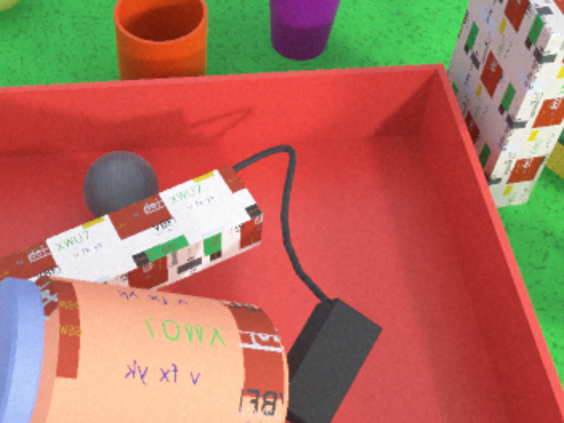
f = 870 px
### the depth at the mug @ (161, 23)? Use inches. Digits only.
28.0

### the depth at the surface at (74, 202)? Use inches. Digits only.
25.2

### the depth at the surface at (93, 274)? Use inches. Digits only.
20.4

